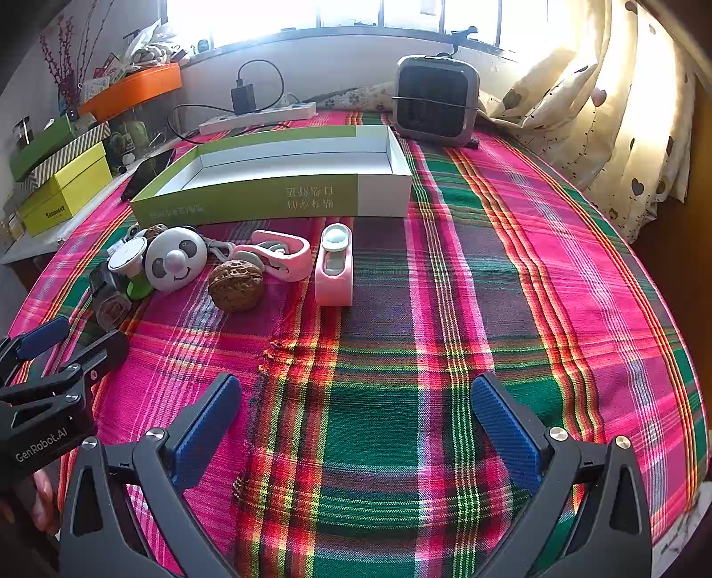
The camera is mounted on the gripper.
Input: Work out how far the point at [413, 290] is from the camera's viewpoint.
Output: 15.1 centimeters
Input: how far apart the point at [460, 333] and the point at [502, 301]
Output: 4.0 centimeters
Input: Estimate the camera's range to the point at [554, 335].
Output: 12.7 centimeters
